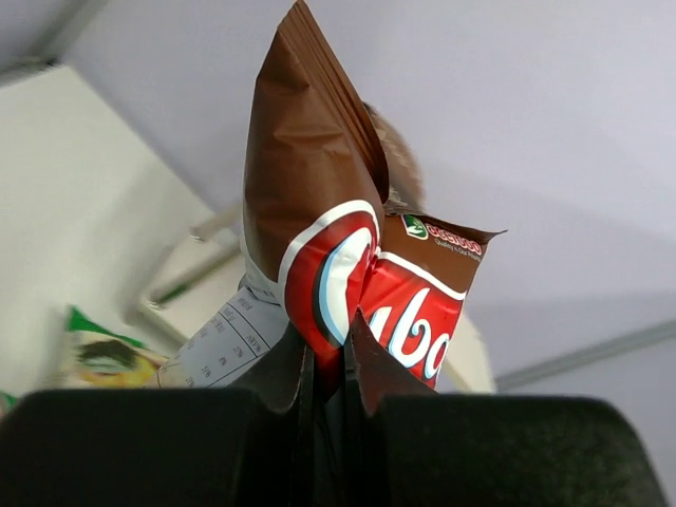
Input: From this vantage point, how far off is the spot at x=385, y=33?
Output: 25.0 inches
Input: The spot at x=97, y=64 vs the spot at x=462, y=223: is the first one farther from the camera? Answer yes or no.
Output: No
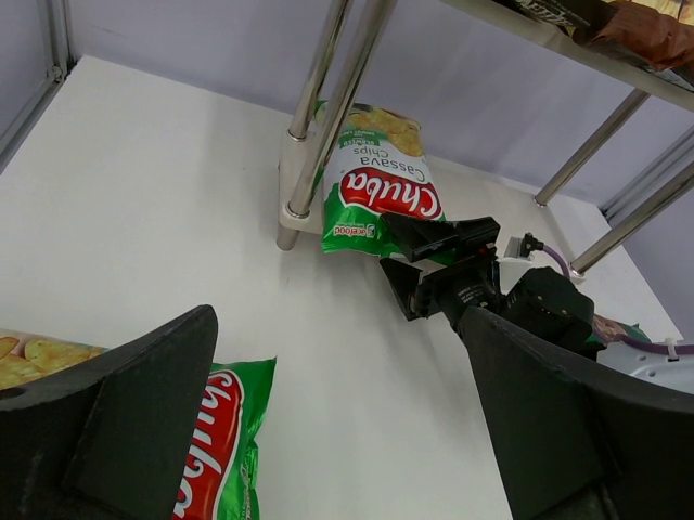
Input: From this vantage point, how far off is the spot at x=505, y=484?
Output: 4.5 inches
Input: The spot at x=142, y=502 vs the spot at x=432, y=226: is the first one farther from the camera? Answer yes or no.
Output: No
